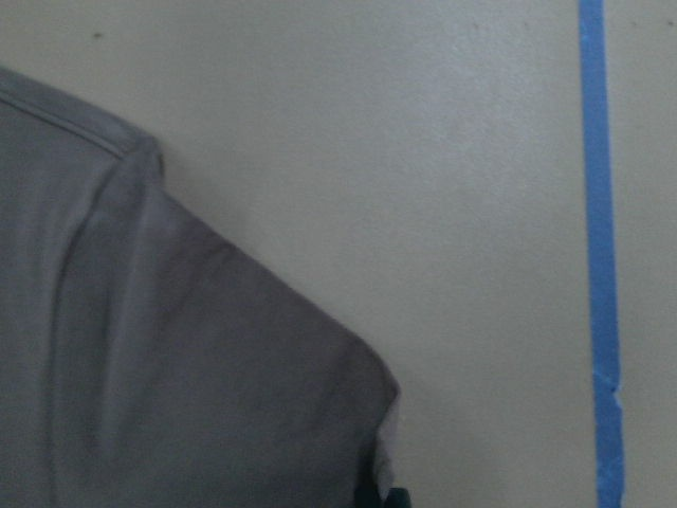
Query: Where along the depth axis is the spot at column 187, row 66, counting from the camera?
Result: 21.7 cm
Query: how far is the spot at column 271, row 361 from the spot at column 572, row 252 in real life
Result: 12.6 cm
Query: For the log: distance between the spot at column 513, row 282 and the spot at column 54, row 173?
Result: 19.9 cm
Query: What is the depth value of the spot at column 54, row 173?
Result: 21.3 cm
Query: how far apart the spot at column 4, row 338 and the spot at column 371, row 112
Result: 18.0 cm
